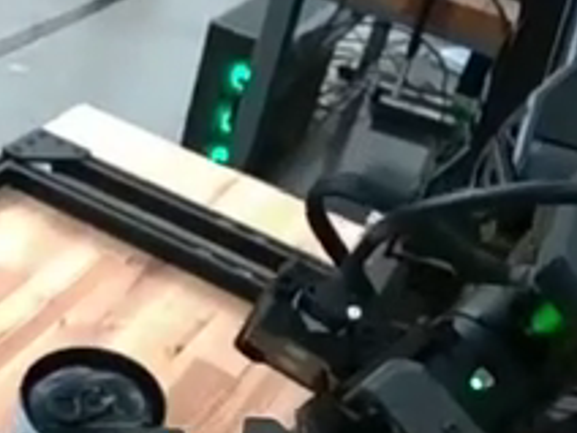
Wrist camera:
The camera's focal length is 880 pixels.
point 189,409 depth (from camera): 24.0 in.
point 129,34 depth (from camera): 141.9 in.
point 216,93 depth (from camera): 94.8 in.
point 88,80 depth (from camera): 125.4 in.
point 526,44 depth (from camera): 22.9 in.
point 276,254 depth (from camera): 30.6 in.
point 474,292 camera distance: 14.5 in.
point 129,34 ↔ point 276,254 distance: 118.0 in.
